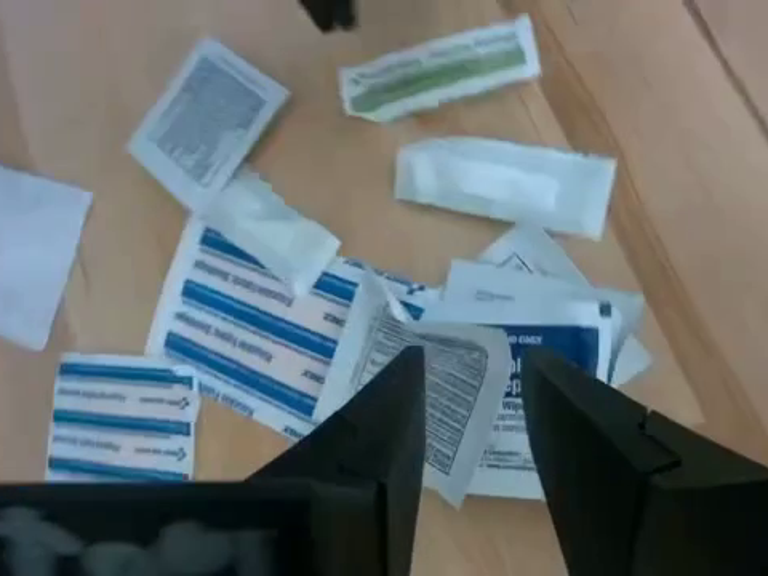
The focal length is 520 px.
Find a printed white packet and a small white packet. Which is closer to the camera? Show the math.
Printed white packet: at (220, 103), depth: about 17.5 cm
Small white packet: at (493, 178), depth: about 14.8 cm
Comparison: 14.8 < 17.5
Closer to the camera: small white packet
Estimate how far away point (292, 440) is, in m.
0.154
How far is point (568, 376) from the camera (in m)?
0.093
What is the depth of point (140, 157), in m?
0.183
